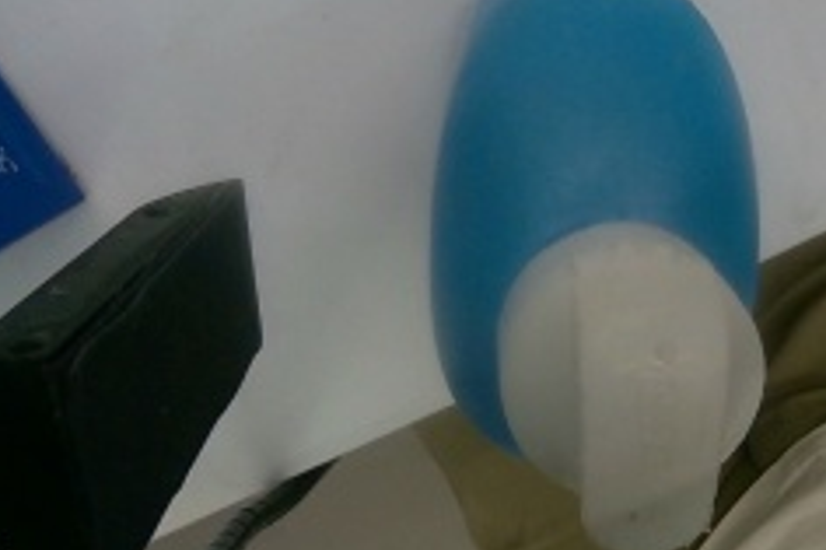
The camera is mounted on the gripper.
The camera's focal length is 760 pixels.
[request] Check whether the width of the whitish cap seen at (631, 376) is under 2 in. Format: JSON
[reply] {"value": true}
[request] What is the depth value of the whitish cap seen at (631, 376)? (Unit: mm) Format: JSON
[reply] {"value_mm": 84}
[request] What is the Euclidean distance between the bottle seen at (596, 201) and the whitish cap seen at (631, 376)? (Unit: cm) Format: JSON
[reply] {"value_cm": 2.7}
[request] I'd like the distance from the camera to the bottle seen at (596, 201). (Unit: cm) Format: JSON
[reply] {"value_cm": 10.3}
